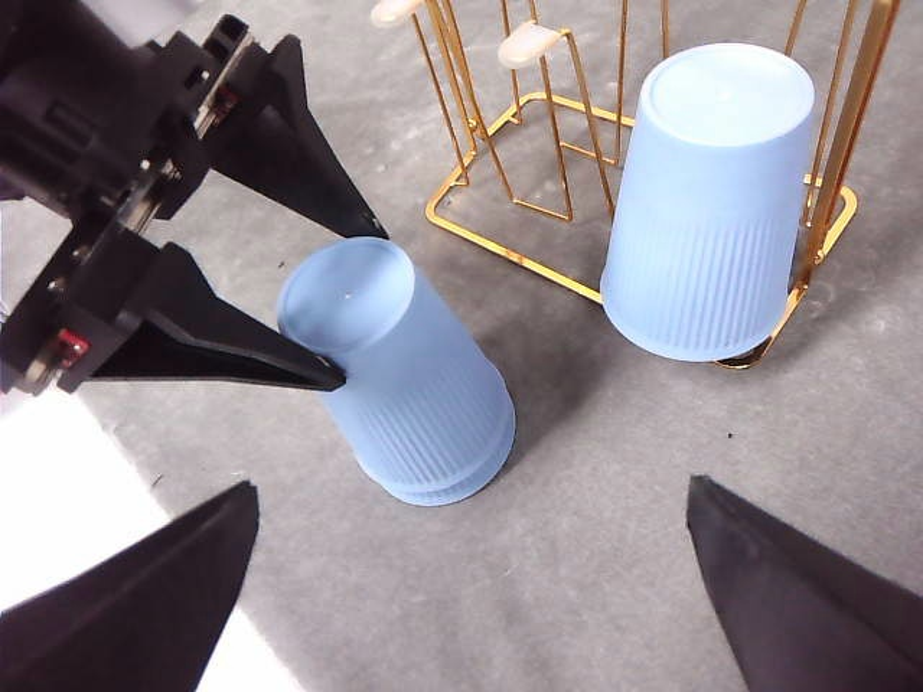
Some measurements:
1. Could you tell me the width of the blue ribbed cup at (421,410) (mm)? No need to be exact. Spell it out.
sixty-five millimetres
